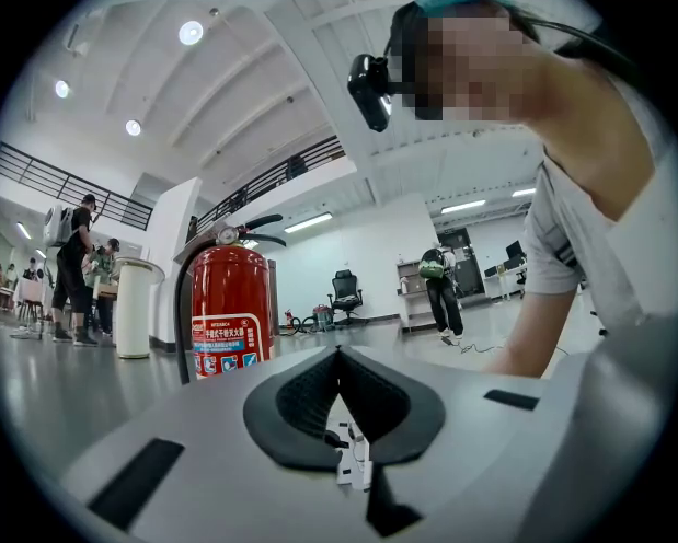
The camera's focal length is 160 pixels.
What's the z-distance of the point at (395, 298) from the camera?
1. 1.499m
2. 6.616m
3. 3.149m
3
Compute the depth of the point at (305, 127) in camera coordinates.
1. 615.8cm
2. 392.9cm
2
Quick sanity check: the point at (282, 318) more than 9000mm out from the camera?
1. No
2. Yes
1
